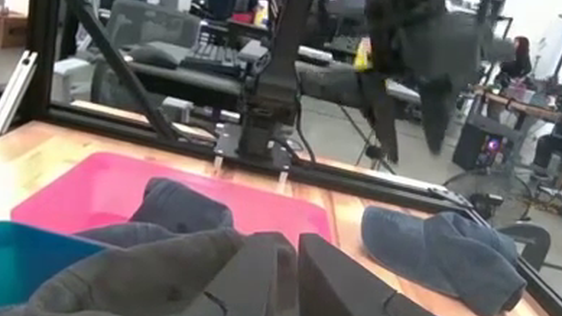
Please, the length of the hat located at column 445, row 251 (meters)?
0.189 meters.
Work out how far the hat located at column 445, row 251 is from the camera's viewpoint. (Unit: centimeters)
52.9 centimeters.
